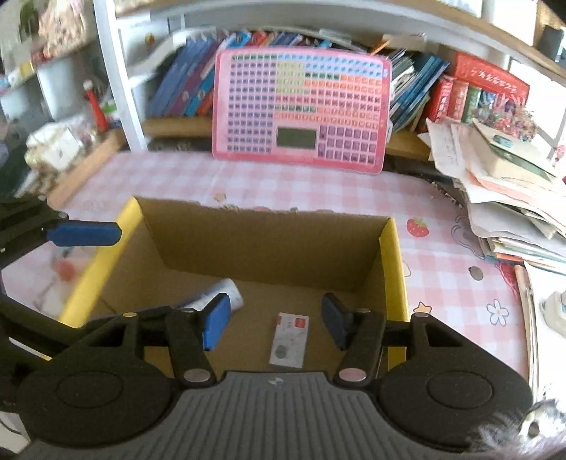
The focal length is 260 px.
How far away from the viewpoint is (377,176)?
0.444 metres

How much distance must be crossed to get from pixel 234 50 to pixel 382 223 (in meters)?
0.415

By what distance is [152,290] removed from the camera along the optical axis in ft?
0.924

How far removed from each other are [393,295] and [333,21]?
0.603m

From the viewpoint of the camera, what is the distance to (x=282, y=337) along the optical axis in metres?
0.240

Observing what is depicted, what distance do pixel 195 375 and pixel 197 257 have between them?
0.782 feet

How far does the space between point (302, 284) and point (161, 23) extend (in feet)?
2.443

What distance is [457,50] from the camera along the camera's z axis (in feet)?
1.134

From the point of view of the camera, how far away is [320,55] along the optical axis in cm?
37.6

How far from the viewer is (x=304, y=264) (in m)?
0.260

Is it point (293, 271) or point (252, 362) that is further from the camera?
point (293, 271)

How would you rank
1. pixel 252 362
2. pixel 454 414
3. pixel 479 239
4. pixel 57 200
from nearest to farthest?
pixel 454 414 → pixel 252 362 → pixel 479 239 → pixel 57 200

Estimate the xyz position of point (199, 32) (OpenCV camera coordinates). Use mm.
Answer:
(-169, -469, 460)

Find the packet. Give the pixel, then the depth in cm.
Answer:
(289, 339), 23.9 cm

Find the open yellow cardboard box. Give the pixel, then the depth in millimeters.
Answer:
(392, 255), 180 millimeters

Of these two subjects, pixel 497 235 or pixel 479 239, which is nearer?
pixel 497 235

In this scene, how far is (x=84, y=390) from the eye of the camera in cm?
4.0

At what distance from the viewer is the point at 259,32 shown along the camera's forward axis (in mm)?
396

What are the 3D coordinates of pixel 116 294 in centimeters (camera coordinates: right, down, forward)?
(-14.6, 5.5, 21.3)
